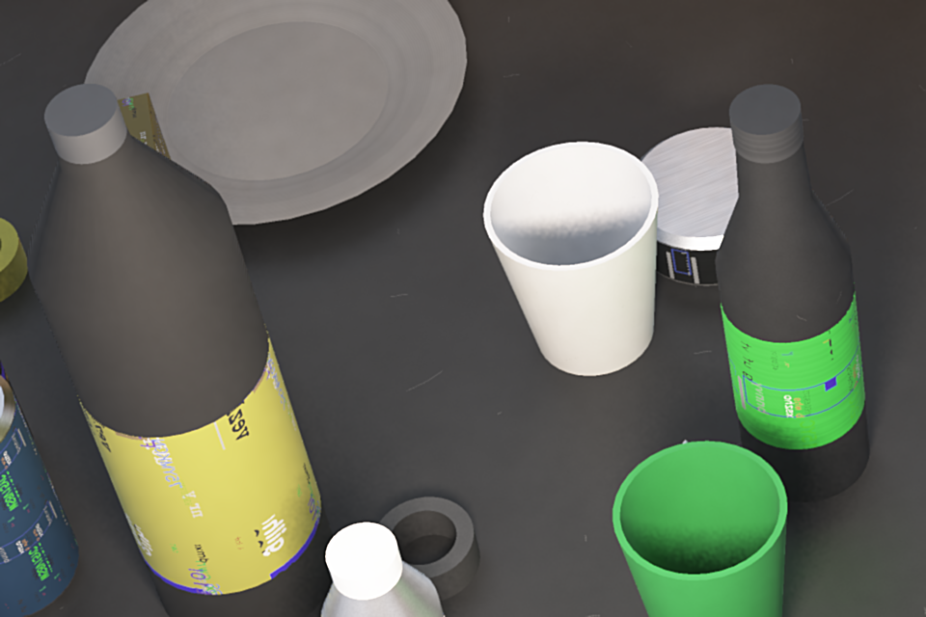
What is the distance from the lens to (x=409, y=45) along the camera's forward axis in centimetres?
162.2

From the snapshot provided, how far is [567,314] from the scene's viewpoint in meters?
1.412

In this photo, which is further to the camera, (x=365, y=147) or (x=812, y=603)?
(x=365, y=147)

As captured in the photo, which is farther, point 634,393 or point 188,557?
point 634,393

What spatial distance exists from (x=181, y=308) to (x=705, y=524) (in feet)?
0.868

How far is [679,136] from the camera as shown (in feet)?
4.943

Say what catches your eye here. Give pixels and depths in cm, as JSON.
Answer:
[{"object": "cup", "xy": [573, 228], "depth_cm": 146.5}, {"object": "plate", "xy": [289, 92], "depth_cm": 162.2}]

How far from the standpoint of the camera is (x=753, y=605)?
49.81 inches

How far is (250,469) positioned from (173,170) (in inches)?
6.07

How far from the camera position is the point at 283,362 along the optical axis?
149.5 cm

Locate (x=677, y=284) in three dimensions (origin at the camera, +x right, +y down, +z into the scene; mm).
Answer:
(108, -12, 1487)

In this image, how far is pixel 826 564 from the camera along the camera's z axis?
135.7 cm

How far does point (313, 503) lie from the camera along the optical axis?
136.2cm

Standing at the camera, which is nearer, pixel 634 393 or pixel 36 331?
pixel 634 393

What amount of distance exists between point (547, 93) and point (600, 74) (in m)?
0.031

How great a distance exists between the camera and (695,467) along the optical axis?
1292mm

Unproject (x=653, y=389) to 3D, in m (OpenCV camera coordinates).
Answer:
(0.094, 0.040, 1.443)

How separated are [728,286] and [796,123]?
9.6cm
